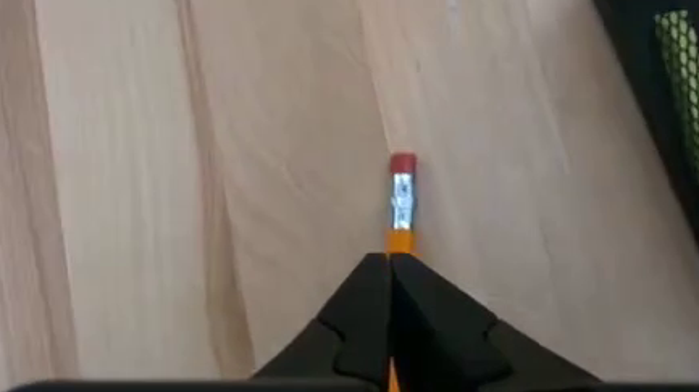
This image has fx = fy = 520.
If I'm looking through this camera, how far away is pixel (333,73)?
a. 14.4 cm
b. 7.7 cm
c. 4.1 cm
a
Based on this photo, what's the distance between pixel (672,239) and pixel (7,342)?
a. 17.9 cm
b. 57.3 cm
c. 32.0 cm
a
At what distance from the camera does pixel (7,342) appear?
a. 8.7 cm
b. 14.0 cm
b
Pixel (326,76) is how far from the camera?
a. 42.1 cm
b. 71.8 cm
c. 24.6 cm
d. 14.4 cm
d
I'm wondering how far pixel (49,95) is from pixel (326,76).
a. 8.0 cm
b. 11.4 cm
a
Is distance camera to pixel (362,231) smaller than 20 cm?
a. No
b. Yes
b
